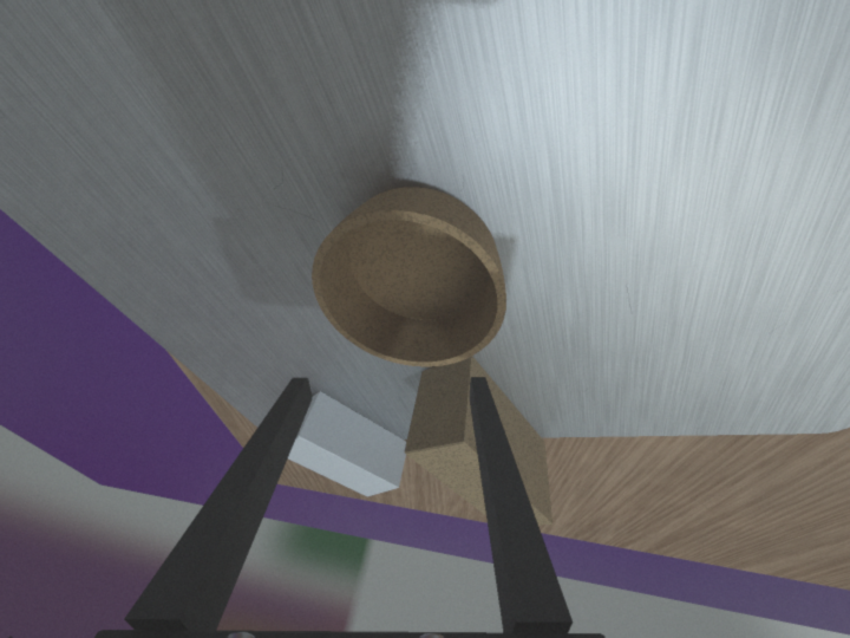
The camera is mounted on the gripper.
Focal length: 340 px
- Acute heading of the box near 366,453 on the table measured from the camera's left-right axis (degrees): 42
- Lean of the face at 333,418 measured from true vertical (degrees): 0
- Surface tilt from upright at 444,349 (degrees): 5
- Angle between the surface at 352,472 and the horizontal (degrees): 1
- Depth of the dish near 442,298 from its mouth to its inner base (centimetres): 2.9
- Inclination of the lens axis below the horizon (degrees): 46
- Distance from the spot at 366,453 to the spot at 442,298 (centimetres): 16.0
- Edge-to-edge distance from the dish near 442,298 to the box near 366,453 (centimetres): 11.0
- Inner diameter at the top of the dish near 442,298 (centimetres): 8.0
